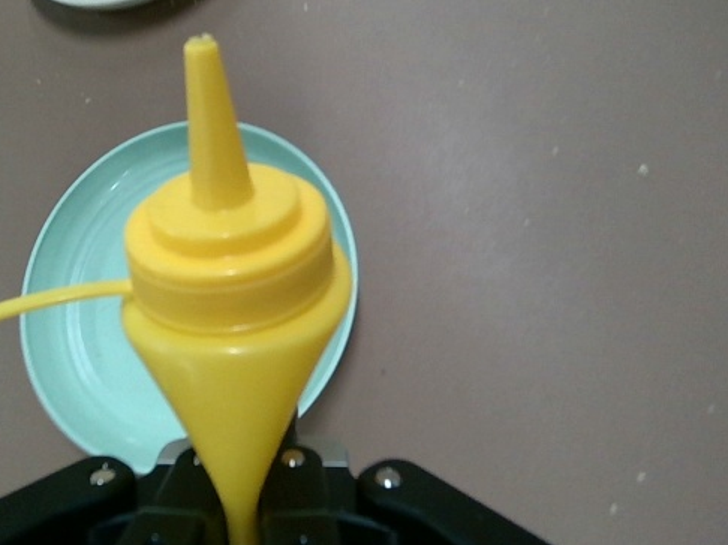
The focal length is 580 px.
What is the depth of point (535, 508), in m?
0.271
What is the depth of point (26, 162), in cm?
40.4
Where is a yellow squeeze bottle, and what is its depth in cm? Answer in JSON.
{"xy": [232, 312], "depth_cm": 9.0}
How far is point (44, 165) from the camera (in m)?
0.400
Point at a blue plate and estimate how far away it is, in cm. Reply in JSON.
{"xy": [96, 390], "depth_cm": 32.4}
